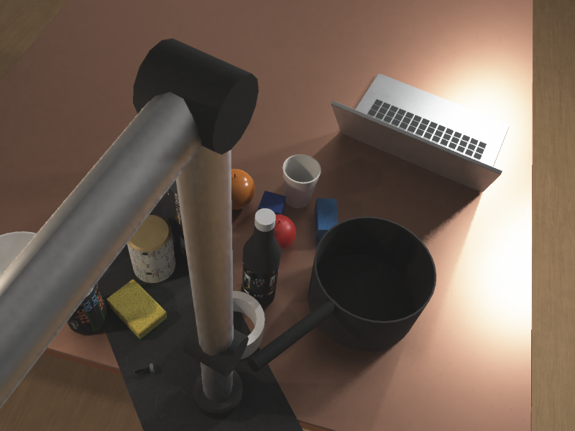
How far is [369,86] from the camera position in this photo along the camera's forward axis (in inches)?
54.22

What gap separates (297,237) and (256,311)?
8.00 inches

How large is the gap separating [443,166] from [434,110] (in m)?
0.234

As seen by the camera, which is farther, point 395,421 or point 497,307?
point 497,307

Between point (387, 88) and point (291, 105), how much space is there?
23.4 cm

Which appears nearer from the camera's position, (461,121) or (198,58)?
(198,58)

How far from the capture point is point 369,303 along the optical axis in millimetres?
1034

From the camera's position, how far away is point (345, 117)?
1.127m

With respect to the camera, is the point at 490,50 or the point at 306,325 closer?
the point at 306,325

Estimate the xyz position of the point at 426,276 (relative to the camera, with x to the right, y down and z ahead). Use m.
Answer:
(0.235, 0.103, 0.988)

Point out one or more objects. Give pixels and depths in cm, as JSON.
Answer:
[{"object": "pot", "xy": [364, 286], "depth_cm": 105.3}, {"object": "laptop", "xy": [428, 124], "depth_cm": 130.1}, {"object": "cup", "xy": [301, 173], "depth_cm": 114.3}, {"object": "can", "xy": [152, 250], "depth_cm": 93.9}]

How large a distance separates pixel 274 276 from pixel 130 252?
9.49 inches

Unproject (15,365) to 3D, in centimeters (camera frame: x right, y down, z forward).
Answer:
(-14.4, 7.9, 30.9)

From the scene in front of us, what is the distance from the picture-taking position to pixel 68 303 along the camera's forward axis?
12.90 inches

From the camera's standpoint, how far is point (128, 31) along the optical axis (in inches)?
55.88

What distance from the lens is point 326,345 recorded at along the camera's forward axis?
0.985m

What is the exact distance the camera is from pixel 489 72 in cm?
144.7

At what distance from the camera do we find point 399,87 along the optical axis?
53.81 inches
